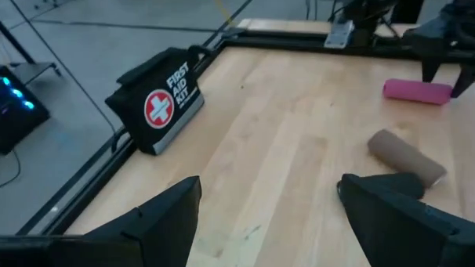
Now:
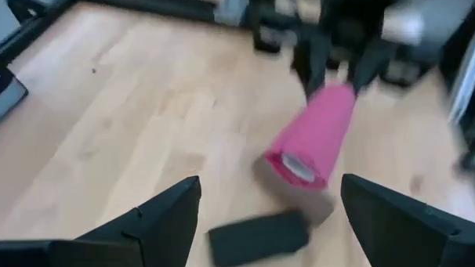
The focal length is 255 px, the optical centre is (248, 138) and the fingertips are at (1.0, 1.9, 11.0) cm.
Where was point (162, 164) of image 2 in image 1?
[297, 144]
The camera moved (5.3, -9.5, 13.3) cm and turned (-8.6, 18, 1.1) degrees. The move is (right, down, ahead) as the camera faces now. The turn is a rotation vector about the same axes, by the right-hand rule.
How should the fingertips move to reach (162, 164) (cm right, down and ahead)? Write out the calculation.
Match in image 1: (297, 144)
Lens distortion: small
Corrected for the turn = (297, 144) rotated by (8.6, -18, -1.1) degrees = (216, 105)
Disparity in y = 105 - 164 = -59 px
Pixels from centre = 105 - 138 = -33 px
Depth = (focal length * move down - pixels from centre * move ahead) / disparity = (255 * (-9.5) - (-33) * 13.3) / (-59) = (-2422.5 - (-438.9)) / (-59) = -1983.6 / (-59) = 33.6 cm
Right of the camera = (x - centre x) * depth / focal length = (162 - 248) * 33.6 / 255 = -11.3 cm
Down from the camera = (y - centre y) * depth / focal length = (164 - 138) * 33.6 / 255 = 3.4 cm
From the fingertips = (right, down, depth) - fingertips = (-11.3, 3.4, 33.6) - (1.0, 1.9, 11.0) = (-12.3, 1.5, 22.6) cm
Would closing now pinch that exact spot? no
